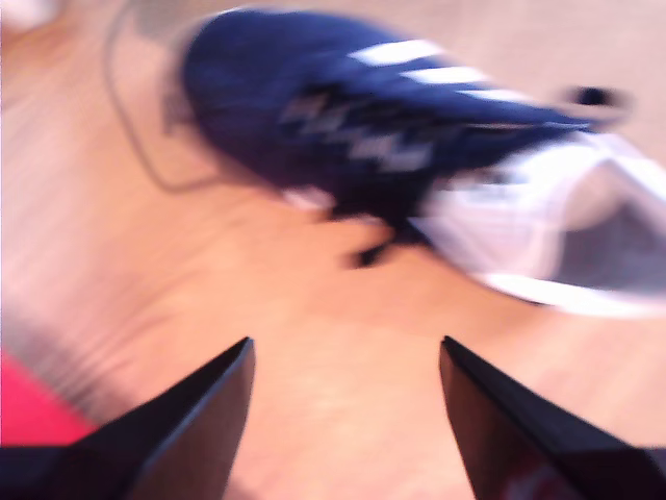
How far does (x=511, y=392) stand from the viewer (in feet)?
0.322

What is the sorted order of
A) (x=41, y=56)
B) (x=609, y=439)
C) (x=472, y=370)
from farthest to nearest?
(x=41, y=56) > (x=472, y=370) > (x=609, y=439)

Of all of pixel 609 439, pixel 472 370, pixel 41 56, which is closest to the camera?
pixel 609 439

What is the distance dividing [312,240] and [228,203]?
0.173 feet

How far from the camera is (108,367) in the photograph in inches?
11.05

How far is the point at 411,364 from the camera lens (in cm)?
28.1

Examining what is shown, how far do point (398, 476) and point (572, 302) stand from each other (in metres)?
0.153

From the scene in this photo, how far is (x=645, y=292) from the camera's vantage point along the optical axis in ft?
0.697

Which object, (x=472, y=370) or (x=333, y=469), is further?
(x=333, y=469)

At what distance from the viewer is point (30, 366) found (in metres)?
0.281

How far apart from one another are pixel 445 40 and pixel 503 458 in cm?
23.5

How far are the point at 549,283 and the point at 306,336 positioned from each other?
137mm

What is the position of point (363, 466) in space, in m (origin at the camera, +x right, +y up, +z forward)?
(0.015, -0.130, 0.286)

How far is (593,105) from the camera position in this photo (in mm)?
268

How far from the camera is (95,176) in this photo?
0.272 m

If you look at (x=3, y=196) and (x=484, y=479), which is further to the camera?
(x=3, y=196)

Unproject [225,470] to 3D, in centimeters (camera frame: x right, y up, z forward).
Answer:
(-2.6, -5.0, 10.9)

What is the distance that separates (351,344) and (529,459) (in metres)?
0.199

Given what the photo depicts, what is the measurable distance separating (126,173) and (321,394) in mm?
171

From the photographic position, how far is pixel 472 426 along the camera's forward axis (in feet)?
0.352

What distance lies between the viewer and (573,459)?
0.072m

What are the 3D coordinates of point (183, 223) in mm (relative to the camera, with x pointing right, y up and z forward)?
(-90, 15, 274)
